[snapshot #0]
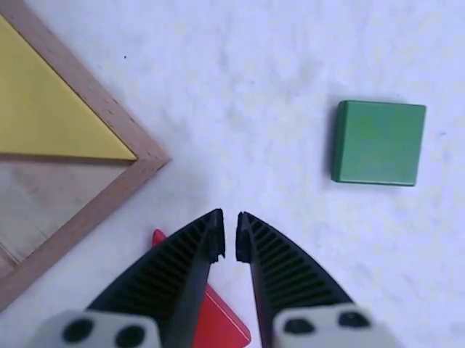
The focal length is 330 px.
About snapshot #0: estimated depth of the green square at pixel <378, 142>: 0.14 metres
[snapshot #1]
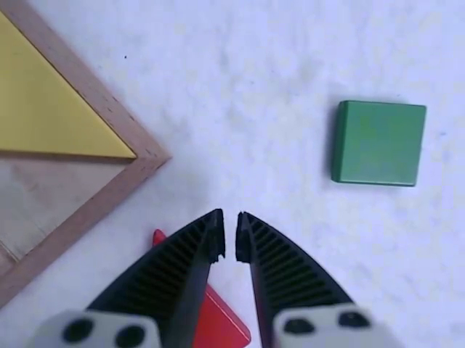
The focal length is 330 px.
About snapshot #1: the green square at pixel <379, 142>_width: 0.04 metres
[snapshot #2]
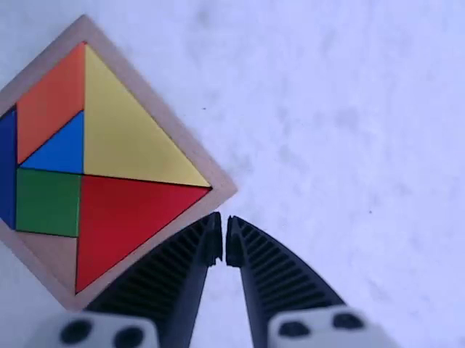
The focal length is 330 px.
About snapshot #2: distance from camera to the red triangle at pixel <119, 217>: 0.18 metres
